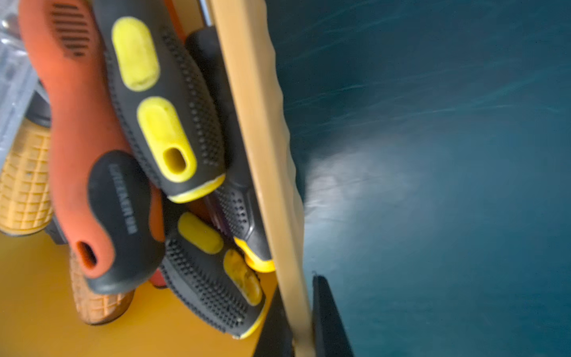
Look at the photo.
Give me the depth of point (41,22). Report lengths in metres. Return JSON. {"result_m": 0.075}
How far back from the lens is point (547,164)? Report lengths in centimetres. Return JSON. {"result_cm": 11.5}
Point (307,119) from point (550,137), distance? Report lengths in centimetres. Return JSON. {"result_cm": 10.3}
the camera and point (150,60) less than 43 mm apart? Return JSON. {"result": false}
